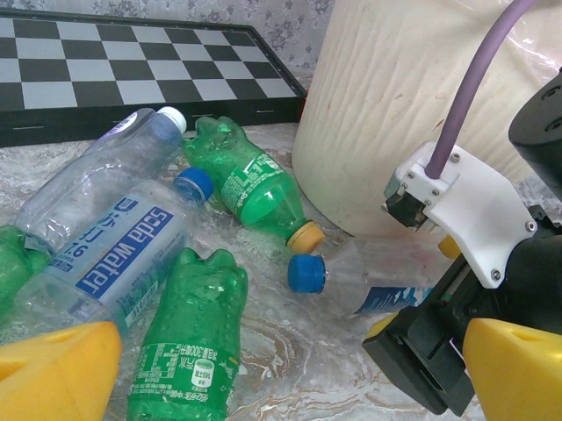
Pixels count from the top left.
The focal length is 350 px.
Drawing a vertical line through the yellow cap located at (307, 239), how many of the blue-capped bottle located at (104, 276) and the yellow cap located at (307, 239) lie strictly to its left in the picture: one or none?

one

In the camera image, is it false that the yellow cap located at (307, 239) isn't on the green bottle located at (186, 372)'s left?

no

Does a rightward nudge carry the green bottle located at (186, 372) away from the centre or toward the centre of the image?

toward the centre

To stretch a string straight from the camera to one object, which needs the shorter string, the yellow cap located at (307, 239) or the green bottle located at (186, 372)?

the green bottle

